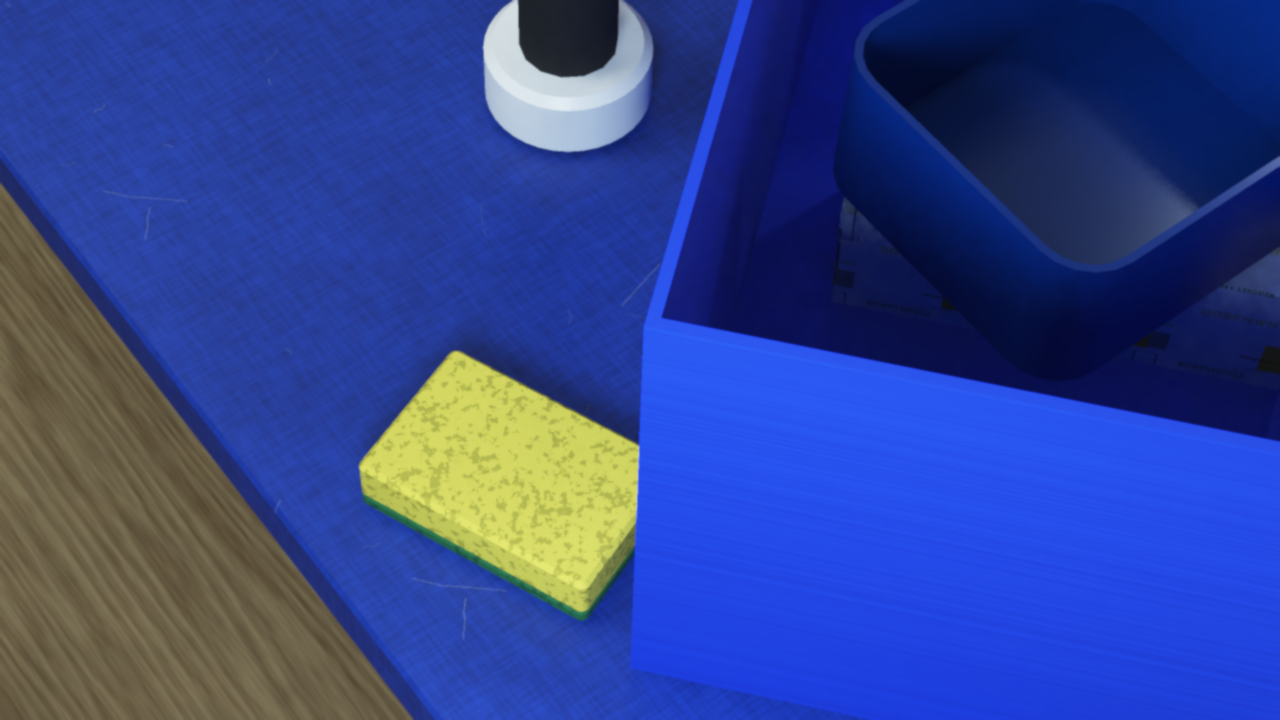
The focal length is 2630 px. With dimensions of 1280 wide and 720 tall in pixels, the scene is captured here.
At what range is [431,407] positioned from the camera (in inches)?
41.43

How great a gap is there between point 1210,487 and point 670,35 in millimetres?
452

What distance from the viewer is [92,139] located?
3.826 ft

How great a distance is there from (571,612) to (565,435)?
0.235ft

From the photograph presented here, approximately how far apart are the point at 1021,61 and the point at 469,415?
27.0 centimetres

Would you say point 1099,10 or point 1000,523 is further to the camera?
point 1099,10

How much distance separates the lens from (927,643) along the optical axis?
3.118 feet

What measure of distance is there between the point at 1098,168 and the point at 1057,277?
0.121 m

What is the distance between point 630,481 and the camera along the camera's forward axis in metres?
1.034

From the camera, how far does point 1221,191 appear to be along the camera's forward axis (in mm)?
1052

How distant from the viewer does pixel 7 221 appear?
2.333 m

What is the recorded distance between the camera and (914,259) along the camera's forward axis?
1.023 m

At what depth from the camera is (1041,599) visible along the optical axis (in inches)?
35.83

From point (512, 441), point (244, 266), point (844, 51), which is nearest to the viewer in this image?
point (512, 441)

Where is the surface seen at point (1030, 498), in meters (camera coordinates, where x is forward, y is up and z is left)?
(0.864, -0.045, -0.128)

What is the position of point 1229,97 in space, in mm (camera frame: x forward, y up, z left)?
(1079, 108, -242)

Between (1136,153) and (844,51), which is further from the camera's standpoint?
(844,51)

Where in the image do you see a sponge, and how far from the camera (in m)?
(510, 483), 1.032 m
